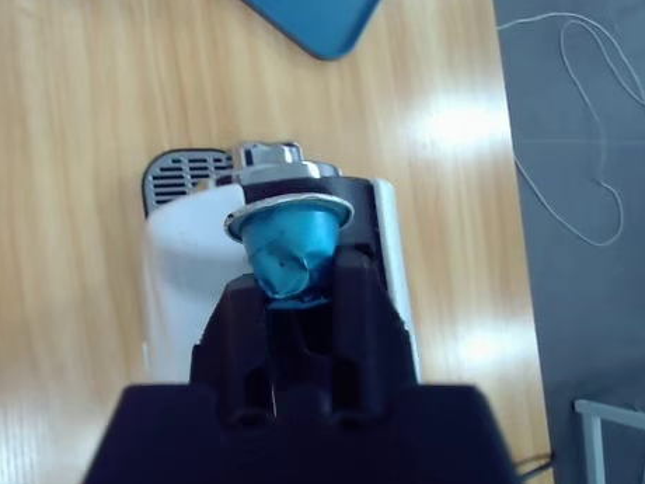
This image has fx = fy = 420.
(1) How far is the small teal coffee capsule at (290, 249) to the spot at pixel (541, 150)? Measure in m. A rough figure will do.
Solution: 1.78
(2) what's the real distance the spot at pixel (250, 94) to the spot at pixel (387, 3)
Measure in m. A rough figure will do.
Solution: 0.19
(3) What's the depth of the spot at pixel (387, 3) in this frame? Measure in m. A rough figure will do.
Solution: 0.45
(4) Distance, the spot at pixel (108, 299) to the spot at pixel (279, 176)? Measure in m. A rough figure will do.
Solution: 0.23
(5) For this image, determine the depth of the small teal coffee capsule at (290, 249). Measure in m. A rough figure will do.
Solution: 0.11
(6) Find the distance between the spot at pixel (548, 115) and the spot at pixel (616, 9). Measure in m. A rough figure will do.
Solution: 0.76
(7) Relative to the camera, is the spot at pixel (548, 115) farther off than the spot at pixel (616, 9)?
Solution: nope
